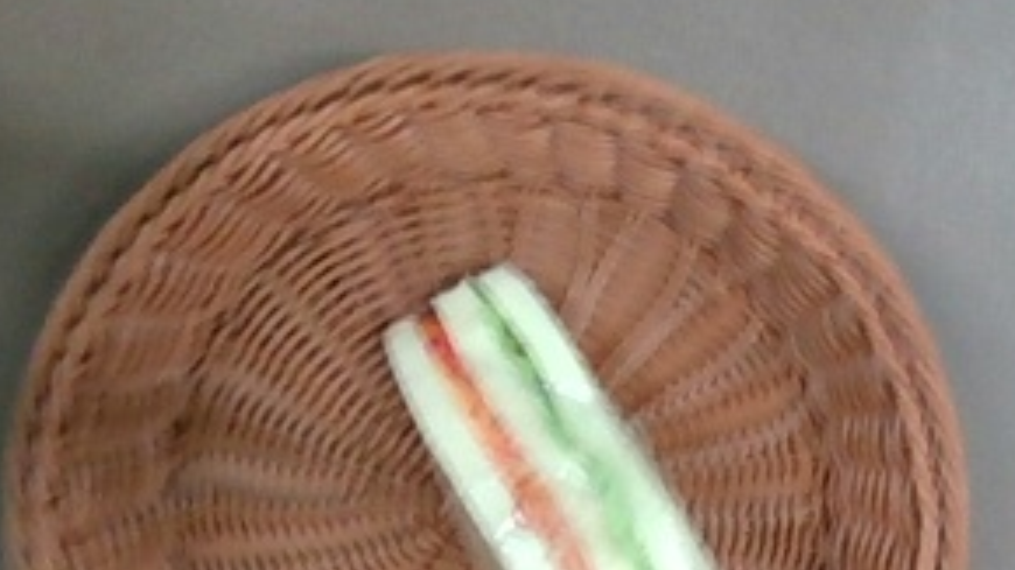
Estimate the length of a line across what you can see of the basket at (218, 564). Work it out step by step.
Physical span ≈ 28.9 cm
Opposite edges: (12, 512), (964, 512)
Span in the image = 964 - 12 = 952 px
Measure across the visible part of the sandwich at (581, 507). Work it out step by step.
Physical span ≈ 5.2 cm
Opposite edges: (491, 558), (653, 468)
Span in the image = √((653 - 491)² + (558 - 468)²) = 185 px
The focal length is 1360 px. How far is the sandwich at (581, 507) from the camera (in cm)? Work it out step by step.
Depth = focal length × physical span / span in the image = 1360 × 5.2 / 185 = 38.2 cm
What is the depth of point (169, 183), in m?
0.392
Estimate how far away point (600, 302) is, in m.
0.442
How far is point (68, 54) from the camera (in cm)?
44.0
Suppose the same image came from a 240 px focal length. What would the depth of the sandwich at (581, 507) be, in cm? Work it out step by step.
Depth = focal length × physical span / span in the image = 240 × 5.2 / 185 = 6.7 cm
